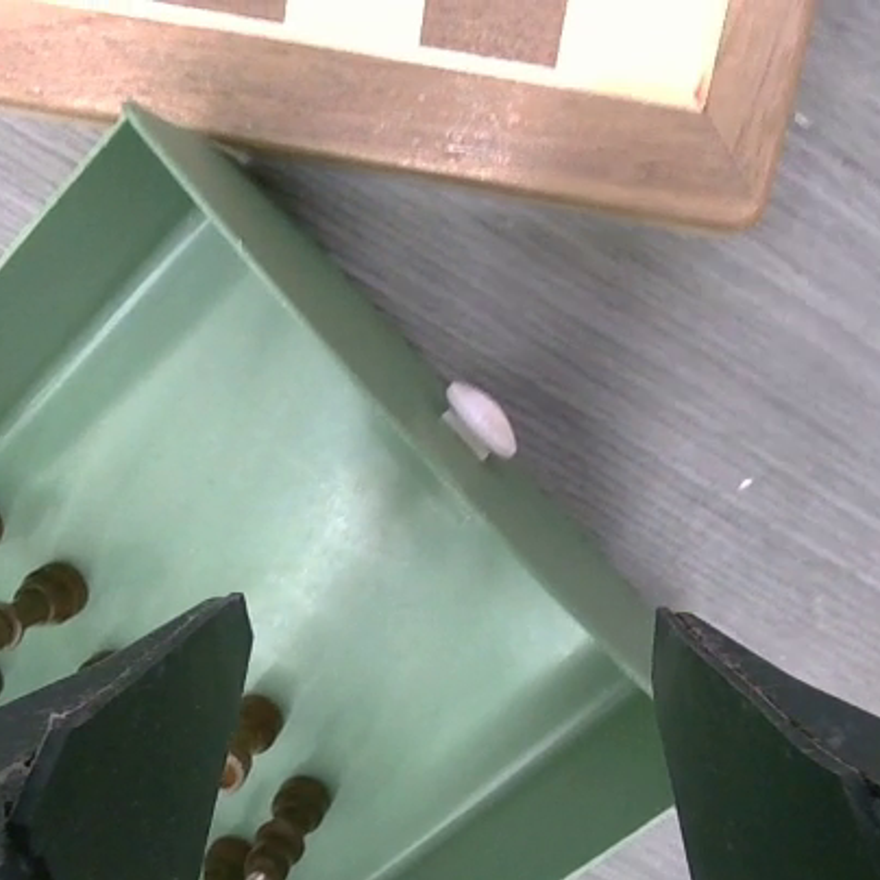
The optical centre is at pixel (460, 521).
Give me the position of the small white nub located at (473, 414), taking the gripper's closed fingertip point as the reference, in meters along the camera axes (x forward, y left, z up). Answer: (0.040, -0.006, 0.042)
